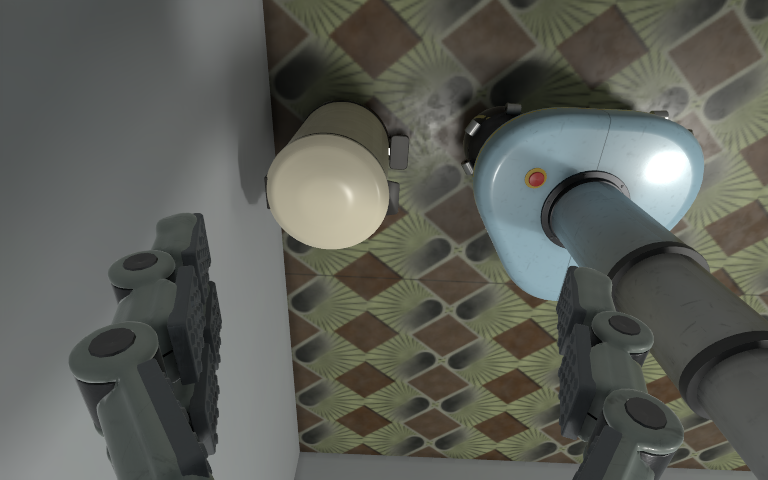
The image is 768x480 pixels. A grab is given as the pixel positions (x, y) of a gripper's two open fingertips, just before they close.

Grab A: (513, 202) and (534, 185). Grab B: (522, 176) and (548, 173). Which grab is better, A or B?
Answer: B

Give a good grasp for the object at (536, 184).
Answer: [[524, 186], [546, 170]]

